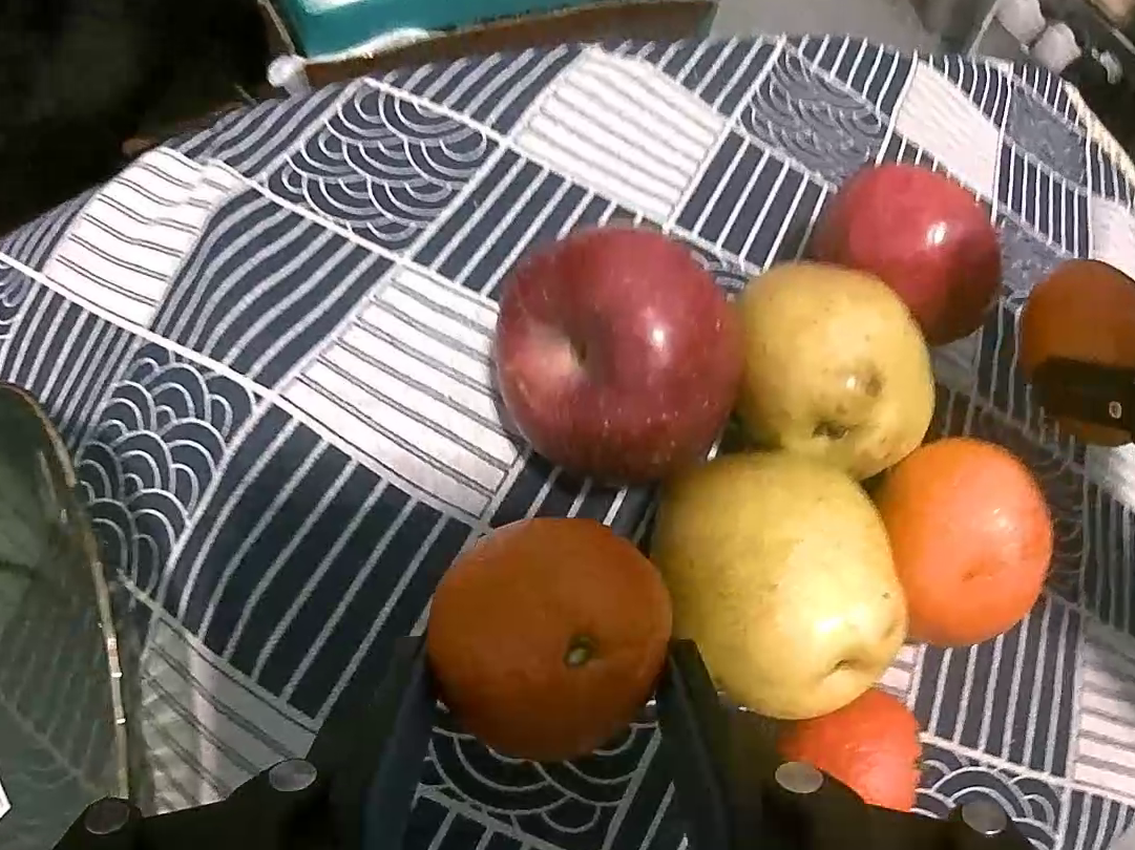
Is the dark red apple at pixel (x=617, y=349) or the small orange at pixel (x=553, y=615) wider in reality?
[A] the small orange
[B] the dark red apple
Answer:
[B]
in this photo, which way does the dark red apple at pixel (x=617, y=349) have to slide to end up at the teal box at pixel (x=442, y=8): right or left?
[A] right
[B] left
Answer:
[B]
Which vertical direction in the frame gets the yellow apple at pixel (x=769, y=549) over to the teal box at pixel (x=442, y=8)?
[A] down
[B] up
Answer:
[B]
I'm trying to figure out the layout here. Is the teal box at pixel (x=442, y=8) on the left or the right of the yellow apple at pixel (x=769, y=549) in the photo?
[A] right
[B] left
Answer:
[B]
Moving the yellow apple at pixel (x=769, y=549) horizontally to reach the small orange at pixel (x=553, y=615): right or left?
[A] right
[B] left
Answer:
[B]
quick depth q: does the teal box at pixel (x=442, y=8) need to go farther from the cam or closer to the cam to get to the small orange at pixel (x=553, y=615)?
[A] closer
[B] farther
Answer:
[A]
What is the depth of the teal box at pixel (x=442, y=8) relative to the dark red apple at pixel (x=617, y=349), as seen from the camera: farther or closer?
[A] farther
[B] closer
Answer:
[A]
On screen, must the teal box at pixel (x=442, y=8) move down or up to reach the dark red apple at pixel (x=617, y=349)?
[A] down
[B] up
Answer:
[A]
